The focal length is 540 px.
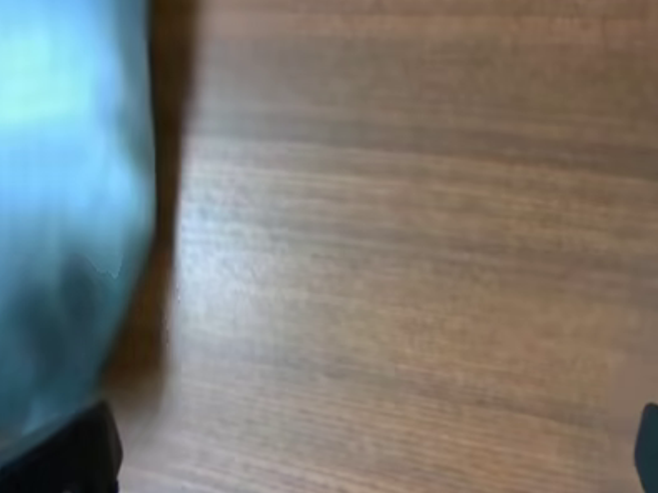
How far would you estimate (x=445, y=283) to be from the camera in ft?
0.734

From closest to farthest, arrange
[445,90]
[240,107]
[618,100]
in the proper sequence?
[618,100] < [445,90] < [240,107]

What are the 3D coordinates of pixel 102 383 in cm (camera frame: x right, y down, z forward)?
(-10.6, 6.5, 27.0)

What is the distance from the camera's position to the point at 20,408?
26.7cm

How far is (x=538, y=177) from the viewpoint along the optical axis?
21.6 centimetres

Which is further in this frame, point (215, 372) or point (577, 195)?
point (215, 372)

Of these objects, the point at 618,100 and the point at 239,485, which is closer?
the point at 618,100

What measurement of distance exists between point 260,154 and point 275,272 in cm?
5.7

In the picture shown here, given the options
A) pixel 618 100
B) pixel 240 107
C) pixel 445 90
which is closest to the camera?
pixel 618 100

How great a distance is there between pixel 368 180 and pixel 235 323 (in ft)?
0.290

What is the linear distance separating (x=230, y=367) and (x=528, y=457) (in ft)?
0.434

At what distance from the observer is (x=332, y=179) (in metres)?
0.245

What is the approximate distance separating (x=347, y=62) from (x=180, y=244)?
116mm

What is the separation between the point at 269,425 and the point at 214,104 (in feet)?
0.503

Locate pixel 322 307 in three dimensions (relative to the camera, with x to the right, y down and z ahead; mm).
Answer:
(-2, 26, 239)

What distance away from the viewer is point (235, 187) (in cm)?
26.0

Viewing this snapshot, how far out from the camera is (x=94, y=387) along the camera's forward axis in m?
0.271

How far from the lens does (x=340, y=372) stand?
23.3 cm

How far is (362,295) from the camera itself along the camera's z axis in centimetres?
23.4

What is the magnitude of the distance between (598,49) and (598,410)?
0.487 ft

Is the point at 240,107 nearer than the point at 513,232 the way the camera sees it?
No

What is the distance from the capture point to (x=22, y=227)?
28.5 centimetres

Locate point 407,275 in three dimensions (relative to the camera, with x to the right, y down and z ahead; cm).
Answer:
(3.4, 1.2, 22.9)
